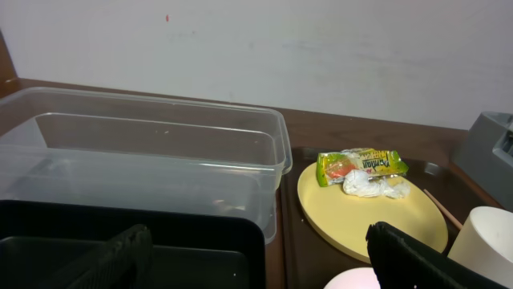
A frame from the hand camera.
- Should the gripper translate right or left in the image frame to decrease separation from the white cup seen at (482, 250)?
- Right.
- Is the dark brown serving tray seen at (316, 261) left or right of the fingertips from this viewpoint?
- Right.
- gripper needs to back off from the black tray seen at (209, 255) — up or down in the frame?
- Up.
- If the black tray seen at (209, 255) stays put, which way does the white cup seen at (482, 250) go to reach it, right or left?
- Left.
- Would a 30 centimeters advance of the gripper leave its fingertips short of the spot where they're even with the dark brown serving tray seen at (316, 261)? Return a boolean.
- False
